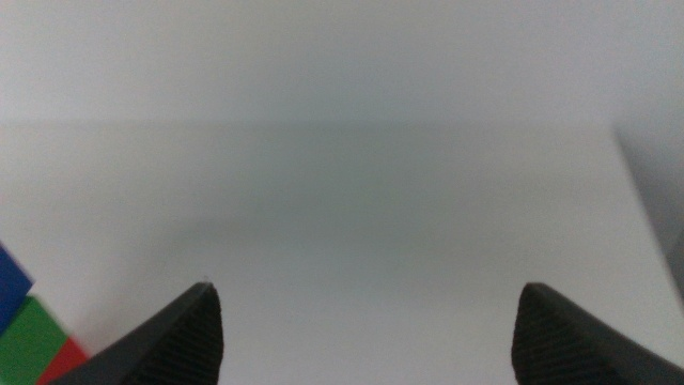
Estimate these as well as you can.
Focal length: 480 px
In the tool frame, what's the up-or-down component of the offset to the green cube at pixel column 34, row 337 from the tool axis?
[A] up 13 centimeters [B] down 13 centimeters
[B] down 13 centimeters
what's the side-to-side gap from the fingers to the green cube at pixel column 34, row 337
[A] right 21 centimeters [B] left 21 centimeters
[B] left 21 centimeters
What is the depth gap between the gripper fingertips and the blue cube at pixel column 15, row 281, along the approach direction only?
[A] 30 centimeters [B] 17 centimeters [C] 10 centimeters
[B] 17 centimeters
